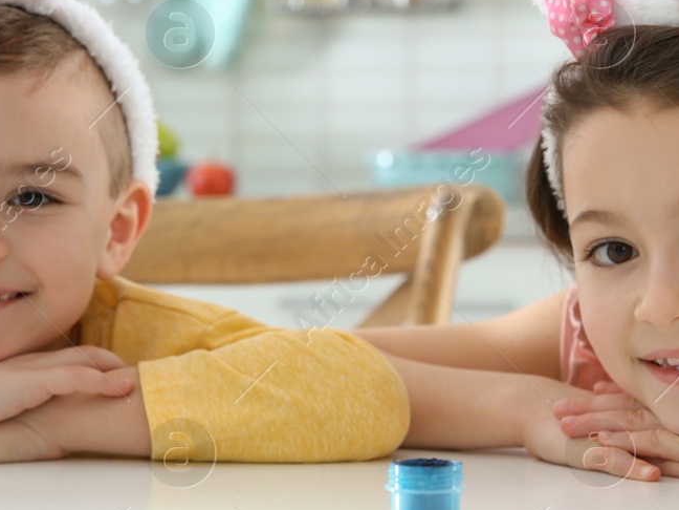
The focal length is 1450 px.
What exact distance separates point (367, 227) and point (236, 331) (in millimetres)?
437

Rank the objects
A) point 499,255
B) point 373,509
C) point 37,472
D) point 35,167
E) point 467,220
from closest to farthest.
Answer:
point 373,509 → point 37,472 → point 35,167 → point 467,220 → point 499,255

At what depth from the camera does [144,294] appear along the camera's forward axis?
4.12ft

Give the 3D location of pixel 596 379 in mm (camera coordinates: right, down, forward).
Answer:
(220, 106, 1231)

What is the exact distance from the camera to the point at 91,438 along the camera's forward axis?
103 cm

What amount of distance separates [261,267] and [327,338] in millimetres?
545

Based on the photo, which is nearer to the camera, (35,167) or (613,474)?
(613,474)

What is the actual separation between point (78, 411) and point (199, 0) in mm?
2304

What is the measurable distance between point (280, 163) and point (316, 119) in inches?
5.1

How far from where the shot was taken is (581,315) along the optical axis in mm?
1093

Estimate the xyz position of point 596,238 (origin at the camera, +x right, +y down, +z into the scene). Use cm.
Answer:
(18, -1, 100)

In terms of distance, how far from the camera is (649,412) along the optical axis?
39.3 inches

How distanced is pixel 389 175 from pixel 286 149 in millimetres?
505

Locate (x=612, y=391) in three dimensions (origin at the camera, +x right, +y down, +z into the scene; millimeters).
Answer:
(199, 99, 1045)

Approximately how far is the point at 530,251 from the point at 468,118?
65 centimetres

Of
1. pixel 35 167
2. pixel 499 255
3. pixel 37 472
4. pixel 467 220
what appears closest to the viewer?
pixel 37 472

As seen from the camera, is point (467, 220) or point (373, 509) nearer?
point (373, 509)

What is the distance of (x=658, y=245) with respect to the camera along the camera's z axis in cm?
95

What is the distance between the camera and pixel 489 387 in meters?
1.09

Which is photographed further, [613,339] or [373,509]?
[613,339]

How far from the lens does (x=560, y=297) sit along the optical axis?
138cm

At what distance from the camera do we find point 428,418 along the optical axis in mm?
1095

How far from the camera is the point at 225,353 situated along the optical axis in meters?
1.08
